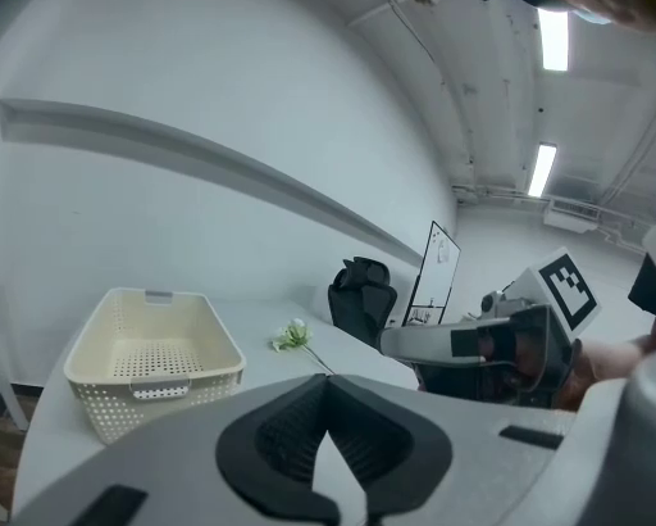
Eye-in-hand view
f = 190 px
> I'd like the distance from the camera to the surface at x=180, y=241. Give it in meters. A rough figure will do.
0.8
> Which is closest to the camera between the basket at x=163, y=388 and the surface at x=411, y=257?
basket at x=163, y=388
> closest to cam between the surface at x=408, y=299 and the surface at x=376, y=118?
surface at x=376, y=118
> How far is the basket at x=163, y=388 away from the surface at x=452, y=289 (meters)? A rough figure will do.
4.7
